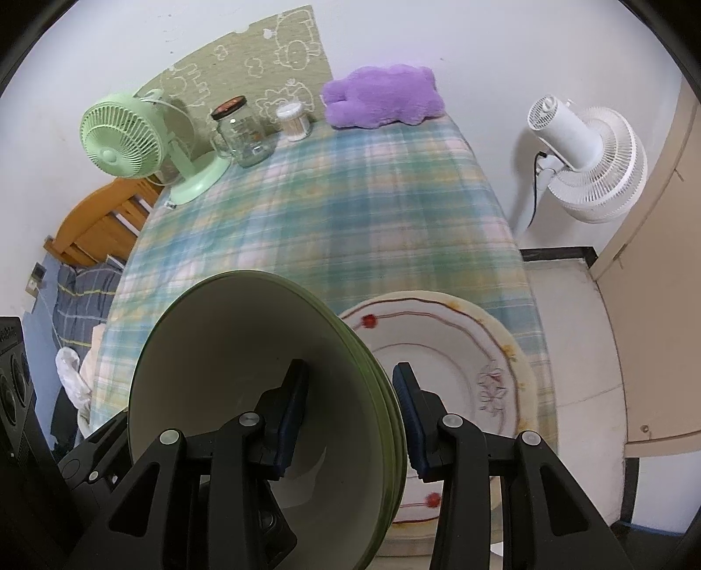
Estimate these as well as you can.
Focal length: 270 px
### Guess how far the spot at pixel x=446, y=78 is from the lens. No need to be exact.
0.40 meters.

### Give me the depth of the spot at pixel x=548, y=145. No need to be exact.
0.35 meters.

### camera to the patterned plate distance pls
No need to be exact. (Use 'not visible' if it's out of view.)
0.19 meters.

